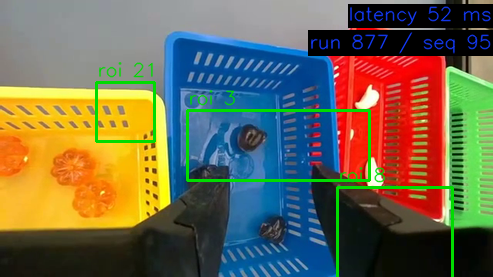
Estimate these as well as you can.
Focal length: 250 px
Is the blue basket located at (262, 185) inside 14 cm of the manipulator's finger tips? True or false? true
